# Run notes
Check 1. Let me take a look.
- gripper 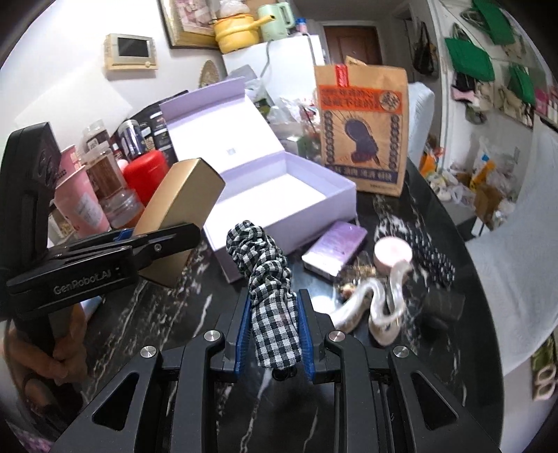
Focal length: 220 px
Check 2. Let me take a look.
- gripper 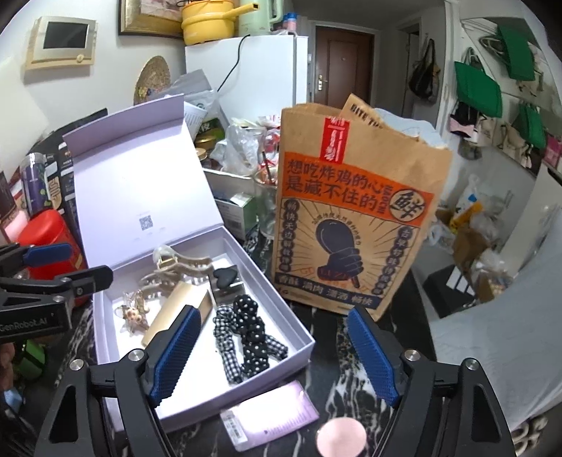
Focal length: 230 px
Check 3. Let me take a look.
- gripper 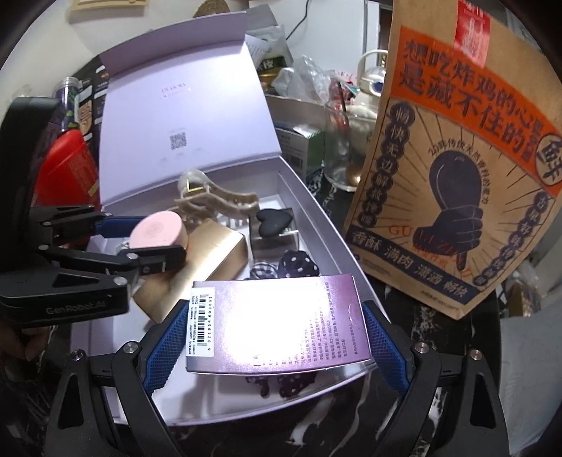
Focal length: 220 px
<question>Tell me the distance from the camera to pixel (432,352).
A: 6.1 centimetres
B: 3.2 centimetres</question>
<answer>A</answer>
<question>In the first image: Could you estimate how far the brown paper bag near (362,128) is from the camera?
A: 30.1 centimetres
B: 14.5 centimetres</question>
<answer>A</answer>
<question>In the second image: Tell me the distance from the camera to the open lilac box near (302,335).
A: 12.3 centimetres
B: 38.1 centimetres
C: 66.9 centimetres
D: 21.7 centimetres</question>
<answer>D</answer>
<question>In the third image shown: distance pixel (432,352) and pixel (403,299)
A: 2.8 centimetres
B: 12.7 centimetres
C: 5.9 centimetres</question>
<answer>B</answer>
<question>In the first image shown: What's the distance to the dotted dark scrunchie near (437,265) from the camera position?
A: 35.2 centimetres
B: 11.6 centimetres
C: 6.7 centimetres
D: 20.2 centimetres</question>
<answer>D</answer>
